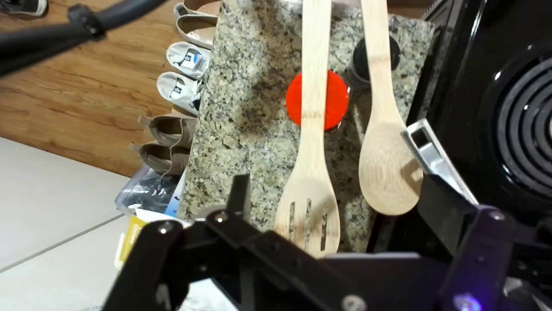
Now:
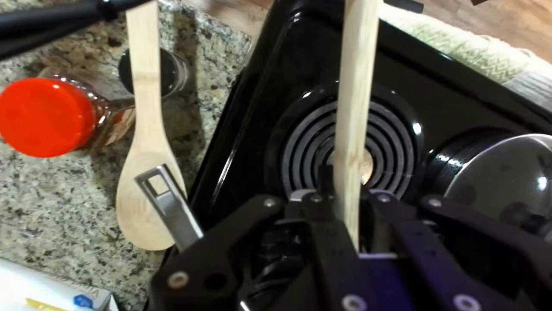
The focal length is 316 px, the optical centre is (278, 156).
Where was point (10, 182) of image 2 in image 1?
hidden
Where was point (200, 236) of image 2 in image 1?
[462, 183]
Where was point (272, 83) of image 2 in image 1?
[476, 53]
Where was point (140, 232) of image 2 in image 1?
[379, 198]
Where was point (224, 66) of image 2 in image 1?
[412, 54]
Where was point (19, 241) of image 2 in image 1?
hidden
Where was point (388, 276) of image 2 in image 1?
on the gripper
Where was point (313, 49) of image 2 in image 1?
[518, 12]
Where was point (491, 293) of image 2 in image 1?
on the gripper
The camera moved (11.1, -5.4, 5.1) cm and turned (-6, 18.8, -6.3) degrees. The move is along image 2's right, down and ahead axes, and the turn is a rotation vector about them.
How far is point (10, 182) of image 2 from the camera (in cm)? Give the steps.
Same point in image 1: hidden, so can't triangulate
Depth ≈ 36.3 cm
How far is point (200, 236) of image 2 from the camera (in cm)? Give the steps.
Same point in image 1: (462, 183)
Lens distortion: small
With the camera's turn undone = (462, 183) rotated by (6, -18.8, 6.3) degrees = (340, 161)
Shift in x = 340 - 200 = 140 px
Pixels from centre = 340 - 278 = 62 px
Depth = (focal length · move right - pixels from centre · move ahead) / shift = (316 · 11.1 - 62 · 5.1) / 140 = (3507.6 - 316.2) / 140 = 3191.4 / 140 = 22.8 cm
